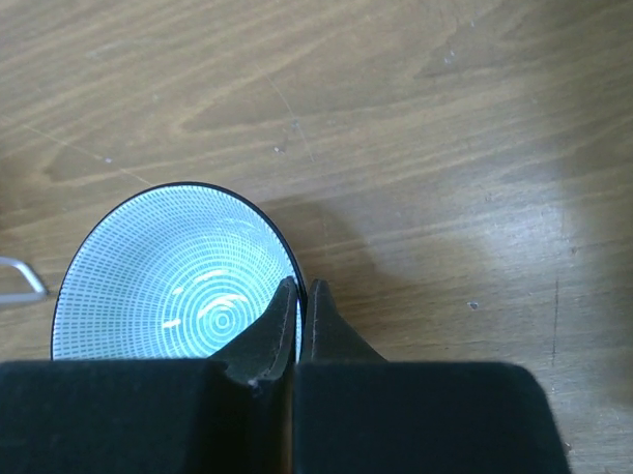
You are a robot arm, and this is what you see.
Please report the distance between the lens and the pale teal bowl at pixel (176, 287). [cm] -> 19.0
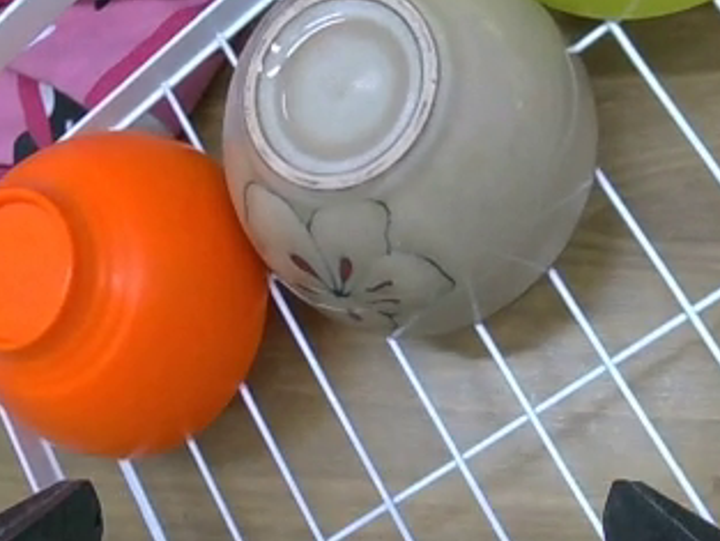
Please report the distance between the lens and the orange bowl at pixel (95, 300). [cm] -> 26.3
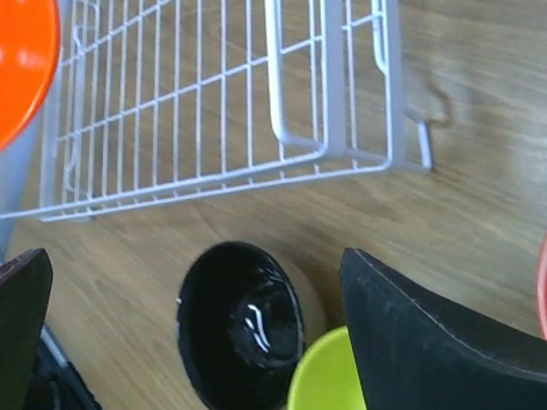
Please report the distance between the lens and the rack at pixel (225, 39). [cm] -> 43.2
